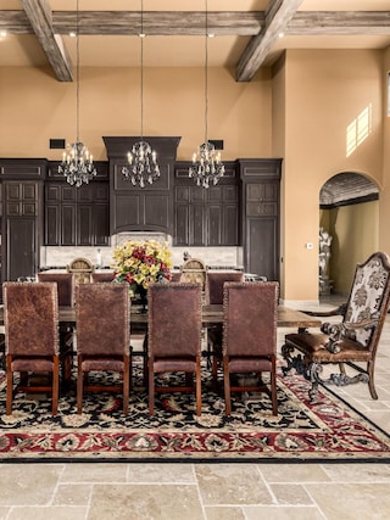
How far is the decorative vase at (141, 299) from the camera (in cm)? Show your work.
Opposite edges: (140, 286), (140, 312)
Physical span ~ 23.6 cm
Apparent span = 312 - 286 = 26 px
Focal length ~ 420 px
Depth = focal length * physical span / apparent span = 420 * 23.6 / 26 = 381.2 cm
